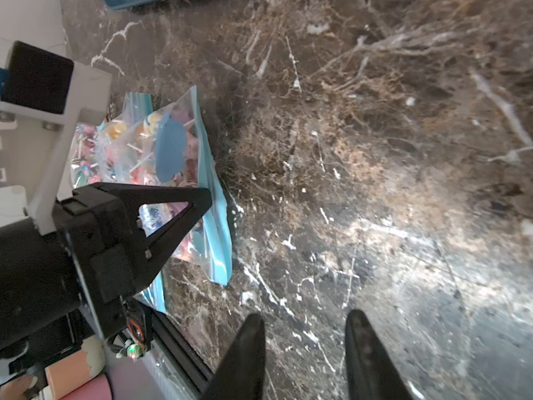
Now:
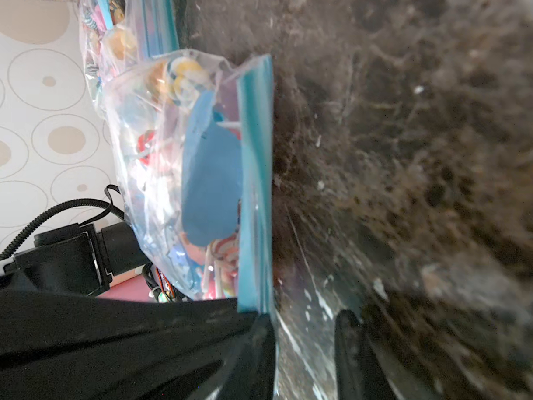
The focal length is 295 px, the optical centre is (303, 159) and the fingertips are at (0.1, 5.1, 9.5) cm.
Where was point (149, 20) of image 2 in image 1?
[136, 110]
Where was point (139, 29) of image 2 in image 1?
[132, 117]
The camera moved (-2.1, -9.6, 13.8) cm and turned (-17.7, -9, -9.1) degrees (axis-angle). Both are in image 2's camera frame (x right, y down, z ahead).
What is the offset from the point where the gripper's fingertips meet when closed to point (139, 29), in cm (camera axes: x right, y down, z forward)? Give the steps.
Match in image 1: (132, 117)
Lens distortion: small
Corrected for the turn = (132, 117) rotated by (17.7, 9, 9.1) degrees = (191, -1)
Parallax in x = 191 - 139 = 52 px
Pixels from centre = 191 - 303 = -112 px
Depth = (focal length * move right - pixels from centre * move ahead) / parallax = (295 * (-2.1) - (-112) * 13.8) / 52 = (-619.5 - (-1545.6)) / 52 = 926.1 / 52 = 17.8 cm
Right of the camera: about -9.9 cm
Down from the camera: about -7.4 cm
From the fingertips = (right, down, depth) - fingertips = (-9.9, -7.4, 17.8) - (0.1, 5.1, 9.5) = (-10.0, -12.5, 8.3) cm
If I closed now, would that point be between the fingertips? no
